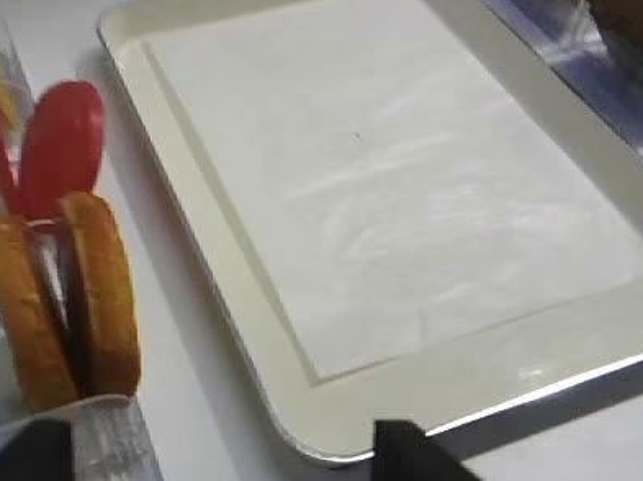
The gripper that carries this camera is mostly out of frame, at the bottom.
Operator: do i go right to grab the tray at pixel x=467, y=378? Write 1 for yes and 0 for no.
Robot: 1
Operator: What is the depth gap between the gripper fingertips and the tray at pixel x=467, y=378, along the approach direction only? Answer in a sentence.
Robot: The remaining forward travel before the fingers are even with the tray at pixel x=467, y=378 is 244 millimeters.
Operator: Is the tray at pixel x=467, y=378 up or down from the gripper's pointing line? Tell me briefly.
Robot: You'd move down.
